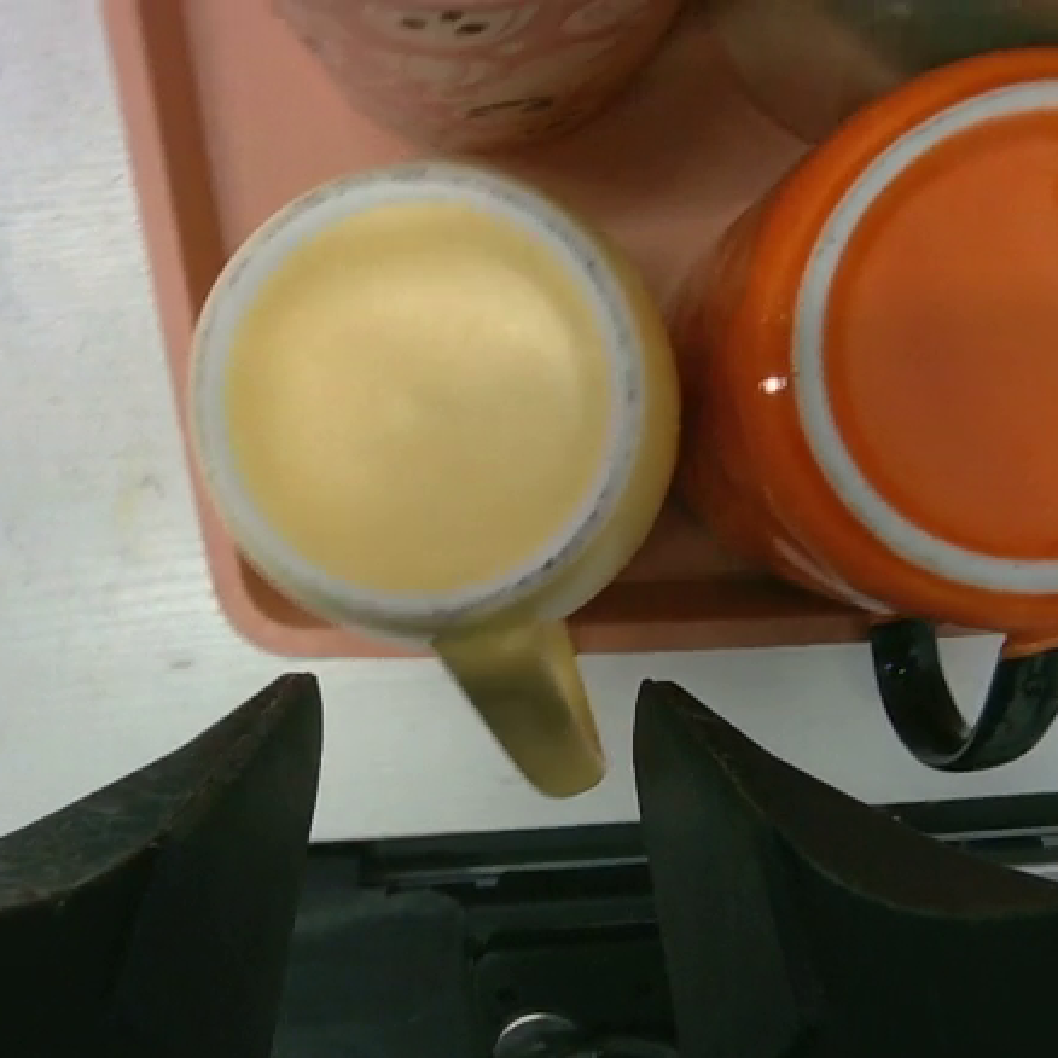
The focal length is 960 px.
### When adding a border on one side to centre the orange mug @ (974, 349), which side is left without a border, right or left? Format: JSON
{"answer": "left"}

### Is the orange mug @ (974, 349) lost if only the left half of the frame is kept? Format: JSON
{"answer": "yes"}

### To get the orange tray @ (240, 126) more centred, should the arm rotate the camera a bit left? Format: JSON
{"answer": "yes"}

